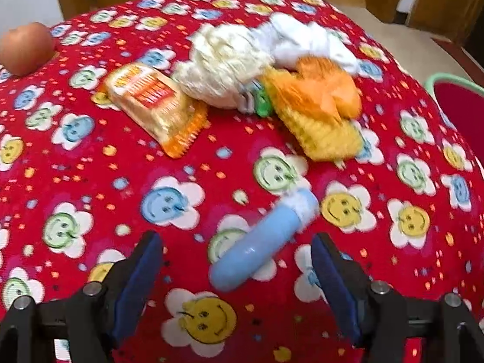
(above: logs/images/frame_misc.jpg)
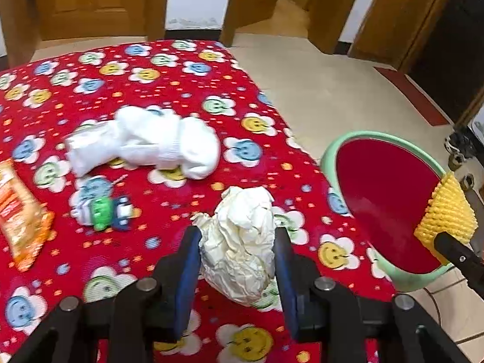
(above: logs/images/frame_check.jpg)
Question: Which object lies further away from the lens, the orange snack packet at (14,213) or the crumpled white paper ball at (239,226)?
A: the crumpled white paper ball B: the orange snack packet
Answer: B

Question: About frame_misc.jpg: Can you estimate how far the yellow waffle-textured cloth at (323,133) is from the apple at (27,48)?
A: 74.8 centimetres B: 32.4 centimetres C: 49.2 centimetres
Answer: B

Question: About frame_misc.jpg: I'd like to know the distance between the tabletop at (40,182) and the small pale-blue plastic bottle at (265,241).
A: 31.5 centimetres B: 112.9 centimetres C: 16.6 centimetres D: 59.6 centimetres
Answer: C

